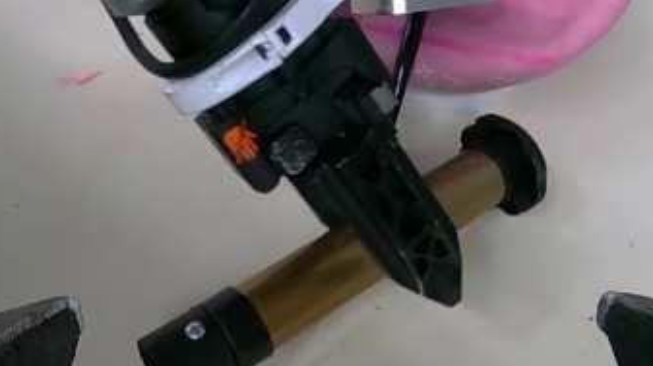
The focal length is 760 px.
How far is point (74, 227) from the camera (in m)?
0.339
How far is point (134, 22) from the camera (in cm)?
34.9
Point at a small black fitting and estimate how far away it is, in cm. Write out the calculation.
Location: (493, 134)
Endpoints: (482, 117), (536, 204)
Size in pixels = √((536 − 482)² + (204 − 117)²) = 102 px
True size ≈ 4.6 cm
Distance = focal length × true size / size in pixels = 760 × 4.6 / 102 = 34.3 cm
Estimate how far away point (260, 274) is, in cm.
29.7
